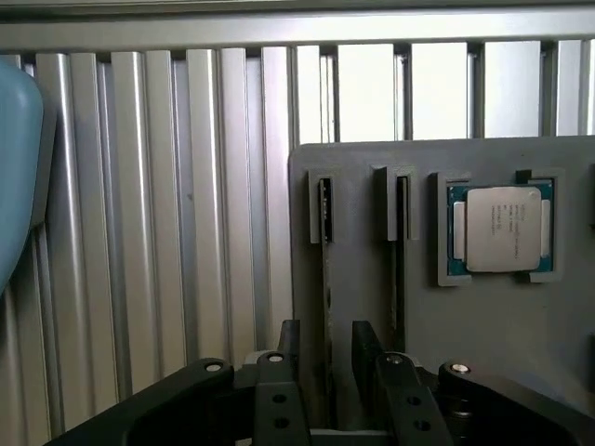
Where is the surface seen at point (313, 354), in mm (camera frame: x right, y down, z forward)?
(9, 70, 201)

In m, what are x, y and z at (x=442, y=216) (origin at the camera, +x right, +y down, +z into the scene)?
(0.073, -0.005, 0.183)

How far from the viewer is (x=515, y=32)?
19.6cm

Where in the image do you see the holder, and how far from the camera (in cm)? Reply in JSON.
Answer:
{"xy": [482, 325], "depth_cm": 19.8}

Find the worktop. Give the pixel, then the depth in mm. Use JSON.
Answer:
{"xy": [185, 233], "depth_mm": 205}

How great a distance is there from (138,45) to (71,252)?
4.73 inches

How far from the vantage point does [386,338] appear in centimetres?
19.7

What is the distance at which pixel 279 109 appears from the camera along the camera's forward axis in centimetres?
19.9

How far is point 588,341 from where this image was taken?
0.20 m

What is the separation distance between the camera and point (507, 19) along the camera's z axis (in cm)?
19.6

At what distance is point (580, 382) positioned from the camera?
200 millimetres

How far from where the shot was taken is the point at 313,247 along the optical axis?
0.651 feet

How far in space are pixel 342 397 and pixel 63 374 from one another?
0.16 m

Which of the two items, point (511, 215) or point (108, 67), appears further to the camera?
point (108, 67)

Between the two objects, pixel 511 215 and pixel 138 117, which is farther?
pixel 138 117

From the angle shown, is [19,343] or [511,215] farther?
[19,343]

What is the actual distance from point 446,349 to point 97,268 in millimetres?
199

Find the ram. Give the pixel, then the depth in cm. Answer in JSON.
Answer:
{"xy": [324, 278], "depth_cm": 19.0}

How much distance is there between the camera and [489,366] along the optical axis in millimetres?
199

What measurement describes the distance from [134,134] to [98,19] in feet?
0.22
